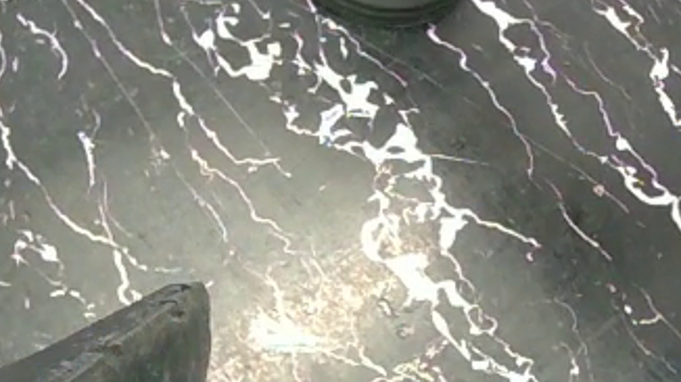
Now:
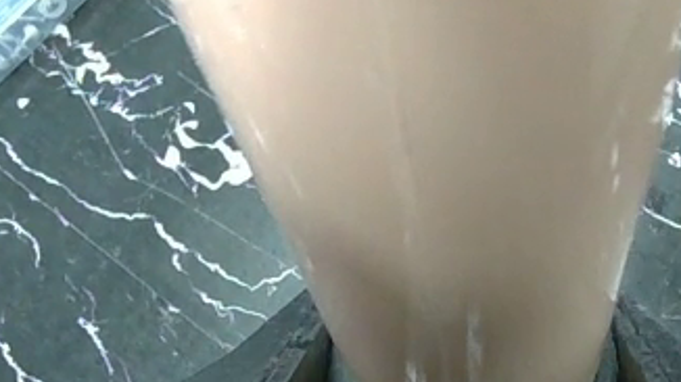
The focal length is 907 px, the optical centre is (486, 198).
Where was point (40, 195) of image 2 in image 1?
[84, 25]
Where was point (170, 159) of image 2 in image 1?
[204, 40]
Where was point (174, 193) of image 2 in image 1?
[198, 66]
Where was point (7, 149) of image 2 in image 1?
out of view
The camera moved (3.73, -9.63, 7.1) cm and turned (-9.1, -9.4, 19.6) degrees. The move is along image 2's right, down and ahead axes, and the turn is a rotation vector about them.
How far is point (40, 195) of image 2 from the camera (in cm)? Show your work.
In image 1: (84, 25)
Lens distortion: small
Corrected for the turn = (84, 25) rotated by (9.1, 9.4, -19.6) degrees = (183, 7)
Disparity in y = 7 − 195 = -188 px
Pixels from centre = 7 − 198 = -191 px
Depth = (focal length × move down − pixels from centre × move ahead) ÷ disparity = (907 × (-9.63) − (-191) × 7.1) ÷ (-188) = (-8734.41 − (-1356.1)) ÷ (-188) = -7378.31 ÷ (-188) = 39.2 cm
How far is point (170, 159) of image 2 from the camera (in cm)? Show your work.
In image 1: (204, 40)
Lens distortion: small
Corrected for the turn = (204, 40) rotated by (9.1, 9.4, -19.6) degrees = (292, -22)
Disparity in y = -22 − 159 = -181 px
Pixels from centre = -22 − 198 = -220 px
Depth = (focal length × move down − pixels from centre × move ahead) ÷ disparity = (907 × (-9.63) − (-220) × 7.1) ÷ (-181) = (-8734.41 − (-1562)) ÷ (-181) = -7172.41 ÷ (-181) = 39.6 cm
